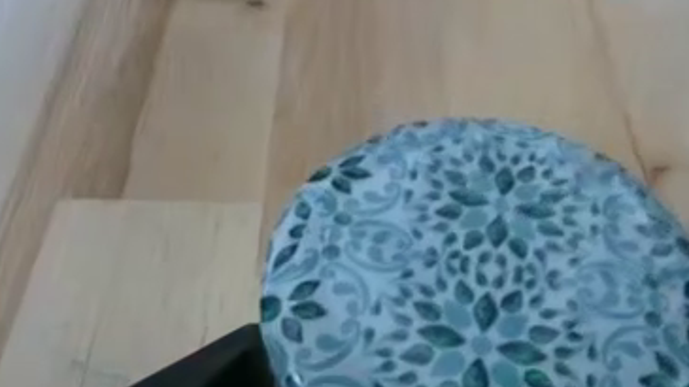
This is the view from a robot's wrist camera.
nearer of pixel <497, 74> and pixel <231, 219>	Pixel <231, 219>
pixel <153, 218> depth	14 cm
pixel <503, 72> camera depth	18 cm
3D dist pixel <497, 74> to pixel <153, 218>	10 cm
distance to pixel <95, 136> minus distance to pixel <284, 369>	9 cm
camera range to pixel <623, 112>	17 cm
